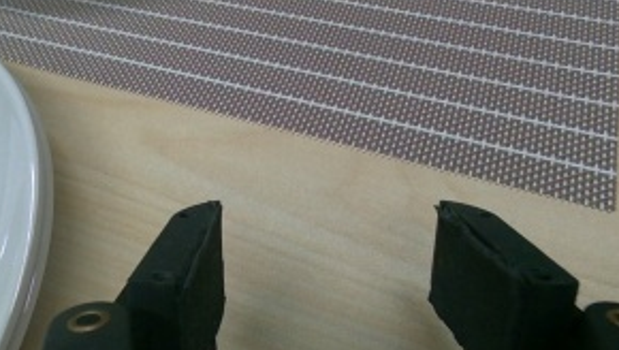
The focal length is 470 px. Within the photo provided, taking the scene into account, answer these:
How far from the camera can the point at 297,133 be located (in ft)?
0.479

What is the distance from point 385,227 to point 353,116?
40mm

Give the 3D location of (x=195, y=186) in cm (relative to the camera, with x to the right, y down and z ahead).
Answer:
(-3.4, 0.4, 13.7)

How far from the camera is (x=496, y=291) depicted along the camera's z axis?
0.239 ft

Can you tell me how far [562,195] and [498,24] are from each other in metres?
0.069

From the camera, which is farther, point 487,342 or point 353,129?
point 353,129

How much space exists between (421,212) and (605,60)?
0.085 metres

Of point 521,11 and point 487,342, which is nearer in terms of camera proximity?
point 487,342

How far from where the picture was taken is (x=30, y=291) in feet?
0.341

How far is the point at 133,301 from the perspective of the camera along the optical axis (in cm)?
6.6

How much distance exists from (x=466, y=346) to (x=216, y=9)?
150 millimetres

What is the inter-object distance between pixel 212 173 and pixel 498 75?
0.097 meters

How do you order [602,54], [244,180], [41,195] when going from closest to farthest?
[41,195], [244,180], [602,54]

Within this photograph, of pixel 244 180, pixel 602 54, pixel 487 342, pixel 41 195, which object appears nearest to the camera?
pixel 487 342

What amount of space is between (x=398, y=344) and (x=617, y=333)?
5.6 cm

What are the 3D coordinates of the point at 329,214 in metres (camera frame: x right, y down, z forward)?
(0.006, 0.011, 0.130)

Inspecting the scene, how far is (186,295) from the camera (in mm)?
67

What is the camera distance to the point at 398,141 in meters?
0.143

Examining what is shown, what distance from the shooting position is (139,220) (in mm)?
132

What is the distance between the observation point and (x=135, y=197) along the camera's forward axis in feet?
0.447

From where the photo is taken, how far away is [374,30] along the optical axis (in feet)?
0.556

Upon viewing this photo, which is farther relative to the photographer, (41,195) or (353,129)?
(353,129)

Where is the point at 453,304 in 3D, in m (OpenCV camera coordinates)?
(0.027, 0.024, 0.085)
